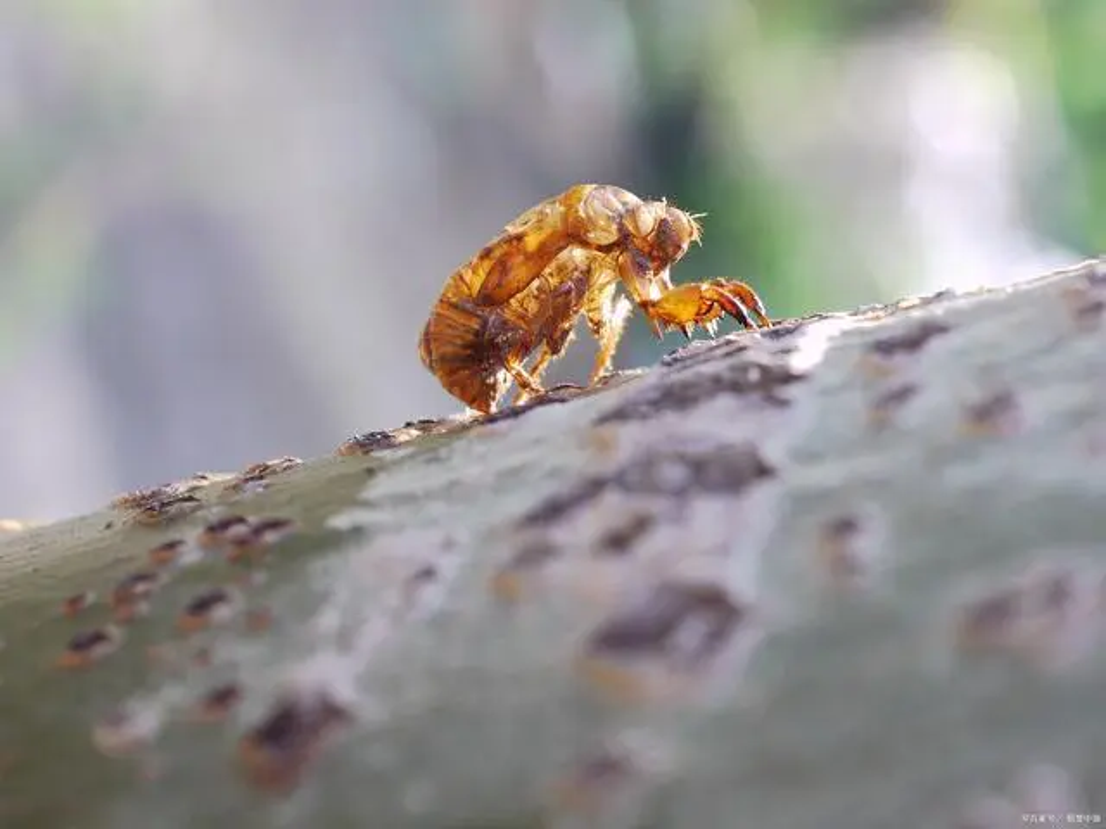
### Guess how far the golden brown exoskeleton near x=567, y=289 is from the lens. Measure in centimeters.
17.6 centimeters

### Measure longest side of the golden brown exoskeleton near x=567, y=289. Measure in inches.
1.1 inches

